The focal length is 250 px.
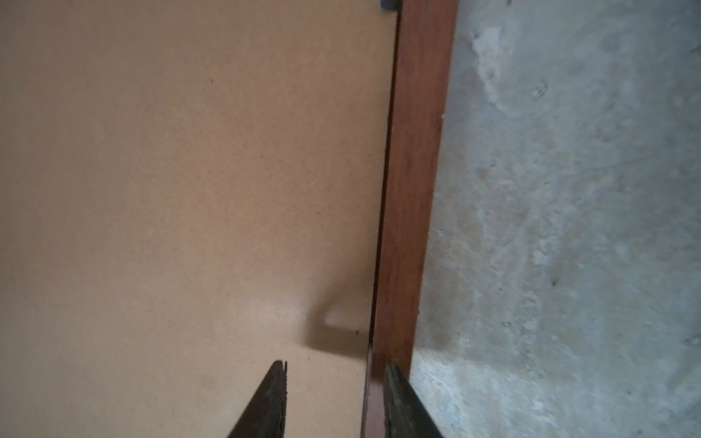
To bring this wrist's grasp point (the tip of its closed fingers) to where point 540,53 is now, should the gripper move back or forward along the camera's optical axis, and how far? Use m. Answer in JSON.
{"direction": "back", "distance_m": 0.017}

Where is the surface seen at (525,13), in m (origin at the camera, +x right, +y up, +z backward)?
(0.058, 0.064, -0.076)

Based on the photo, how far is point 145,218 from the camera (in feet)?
0.40

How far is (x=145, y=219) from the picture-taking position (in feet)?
0.40

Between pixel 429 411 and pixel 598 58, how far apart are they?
13.7cm

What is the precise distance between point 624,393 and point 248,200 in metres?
0.16

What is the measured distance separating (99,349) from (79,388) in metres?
0.04

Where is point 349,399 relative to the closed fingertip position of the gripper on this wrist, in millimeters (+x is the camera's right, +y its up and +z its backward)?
(7, -24, -25)

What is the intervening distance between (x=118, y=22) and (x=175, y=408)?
0.612 feet

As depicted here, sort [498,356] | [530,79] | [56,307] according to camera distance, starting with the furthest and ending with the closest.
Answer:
[56,307] > [498,356] > [530,79]

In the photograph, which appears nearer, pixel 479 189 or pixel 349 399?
pixel 479 189

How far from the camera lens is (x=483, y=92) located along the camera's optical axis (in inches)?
3.27

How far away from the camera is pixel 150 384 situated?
0.15m

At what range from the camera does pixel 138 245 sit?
0.13m

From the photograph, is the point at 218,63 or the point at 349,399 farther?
the point at 349,399

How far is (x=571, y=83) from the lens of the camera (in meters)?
0.08

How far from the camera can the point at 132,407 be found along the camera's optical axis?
0.16m

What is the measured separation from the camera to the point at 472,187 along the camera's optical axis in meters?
0.09

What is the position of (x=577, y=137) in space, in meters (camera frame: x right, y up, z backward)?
(0.078, 0.030, -0.080)

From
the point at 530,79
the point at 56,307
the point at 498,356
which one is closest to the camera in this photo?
the point at 530,79

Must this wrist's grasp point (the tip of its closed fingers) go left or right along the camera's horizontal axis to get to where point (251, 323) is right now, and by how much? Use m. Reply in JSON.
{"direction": "left", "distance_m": 0.042}

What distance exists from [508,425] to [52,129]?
9.86 inches

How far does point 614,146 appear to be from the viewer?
0.255 feet

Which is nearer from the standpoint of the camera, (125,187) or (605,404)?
(605,404)

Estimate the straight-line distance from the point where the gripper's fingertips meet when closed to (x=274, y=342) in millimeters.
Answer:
41

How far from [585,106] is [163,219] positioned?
17.1cm

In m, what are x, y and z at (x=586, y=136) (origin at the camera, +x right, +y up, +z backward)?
(0.080, 0.030, -0.079)
